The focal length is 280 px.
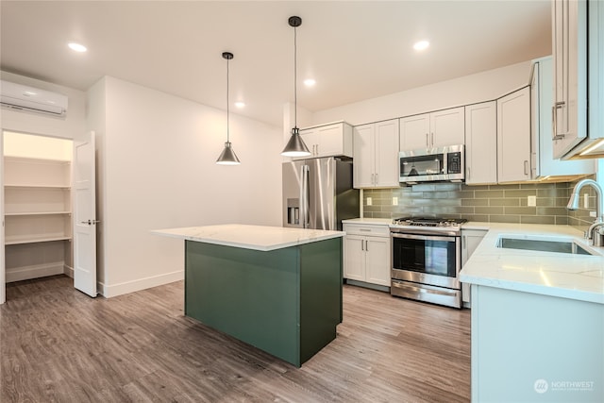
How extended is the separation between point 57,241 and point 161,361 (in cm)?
394

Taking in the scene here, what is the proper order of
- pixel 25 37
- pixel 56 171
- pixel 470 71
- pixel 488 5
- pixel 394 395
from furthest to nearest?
pixel 56 171, pixel 470 71, pixel 25 37, pixel 488 5, pixel 394 395

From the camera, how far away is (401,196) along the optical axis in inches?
159

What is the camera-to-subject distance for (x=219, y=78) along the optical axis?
3.59 m

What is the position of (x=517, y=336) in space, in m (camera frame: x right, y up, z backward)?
(0.79, -0.49, -1.02)

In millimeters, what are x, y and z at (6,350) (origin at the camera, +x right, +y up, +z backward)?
(-2390, -1205, -2262)

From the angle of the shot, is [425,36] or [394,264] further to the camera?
[394,264]

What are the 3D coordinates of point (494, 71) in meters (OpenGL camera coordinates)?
(2.30, 1.56, -3.34)

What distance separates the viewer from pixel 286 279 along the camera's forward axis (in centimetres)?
206

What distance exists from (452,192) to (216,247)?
3003 millimetres

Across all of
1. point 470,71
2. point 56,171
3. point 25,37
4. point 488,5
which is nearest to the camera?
point 488,5

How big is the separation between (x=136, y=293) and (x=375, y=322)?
298 centimetres

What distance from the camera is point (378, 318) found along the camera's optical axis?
2.86 m

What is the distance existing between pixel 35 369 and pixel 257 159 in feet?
13.3

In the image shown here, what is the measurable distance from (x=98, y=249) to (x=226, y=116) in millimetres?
2775

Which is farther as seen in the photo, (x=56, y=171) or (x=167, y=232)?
(x=56, y=171)

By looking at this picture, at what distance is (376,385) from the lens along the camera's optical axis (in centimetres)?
183

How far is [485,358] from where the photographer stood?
3.54 feet

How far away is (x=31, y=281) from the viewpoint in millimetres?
4191

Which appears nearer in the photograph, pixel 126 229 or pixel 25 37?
pixel 25 37

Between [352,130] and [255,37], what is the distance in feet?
6.54

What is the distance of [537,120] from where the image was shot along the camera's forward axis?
8.19 ft

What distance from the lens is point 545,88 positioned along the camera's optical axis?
2395 millimetres
